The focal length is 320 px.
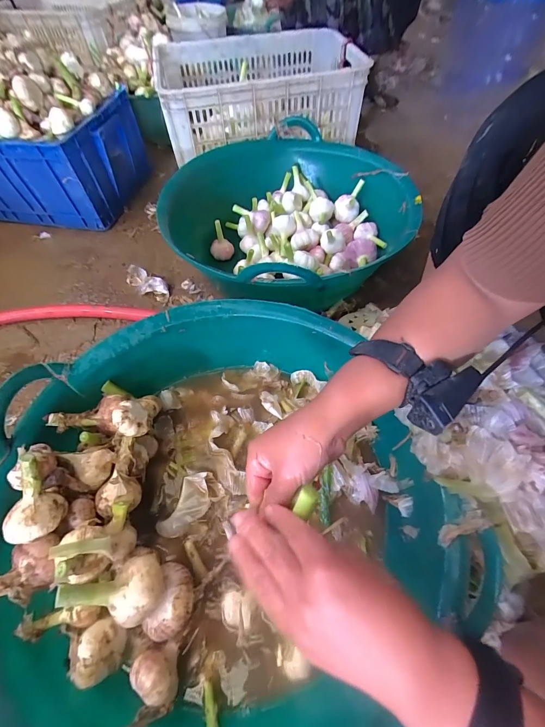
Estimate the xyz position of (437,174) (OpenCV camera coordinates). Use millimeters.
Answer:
(573, -656, 1097)

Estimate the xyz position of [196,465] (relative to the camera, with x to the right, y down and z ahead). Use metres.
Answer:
(-0.117, 0.156, 0.485)

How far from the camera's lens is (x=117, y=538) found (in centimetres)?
37.6

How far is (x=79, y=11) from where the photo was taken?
124.4 cm

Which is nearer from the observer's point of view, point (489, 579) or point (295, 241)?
point (489, 579)

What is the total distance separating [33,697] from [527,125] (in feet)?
2.365

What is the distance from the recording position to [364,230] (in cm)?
76.7

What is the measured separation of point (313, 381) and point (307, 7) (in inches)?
41.35

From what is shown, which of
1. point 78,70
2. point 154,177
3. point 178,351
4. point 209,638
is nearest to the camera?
point 209,638

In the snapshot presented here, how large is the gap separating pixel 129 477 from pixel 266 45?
3.989ft

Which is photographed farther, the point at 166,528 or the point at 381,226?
the point at 381,226

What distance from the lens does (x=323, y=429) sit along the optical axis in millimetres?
274

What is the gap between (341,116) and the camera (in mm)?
851

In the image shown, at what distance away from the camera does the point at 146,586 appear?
33.5 centimetres

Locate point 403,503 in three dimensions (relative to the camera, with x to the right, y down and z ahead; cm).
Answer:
(16.9, 18.0, 40.8)

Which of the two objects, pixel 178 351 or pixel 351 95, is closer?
pixel 178 351

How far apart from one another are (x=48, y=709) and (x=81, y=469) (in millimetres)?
220

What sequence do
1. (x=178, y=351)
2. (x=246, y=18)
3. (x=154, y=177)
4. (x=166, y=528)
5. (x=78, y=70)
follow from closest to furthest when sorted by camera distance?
(x=166, y=528) → (x=178, y=351) → (x=78, y=70) → (x=154, y=177) → (x=246, y=18)

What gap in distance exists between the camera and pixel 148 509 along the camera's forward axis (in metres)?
0.452

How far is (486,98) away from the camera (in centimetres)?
119.7

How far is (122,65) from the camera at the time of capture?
1.106 metres

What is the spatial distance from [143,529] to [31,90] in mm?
1004

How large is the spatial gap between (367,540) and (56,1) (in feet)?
6.547
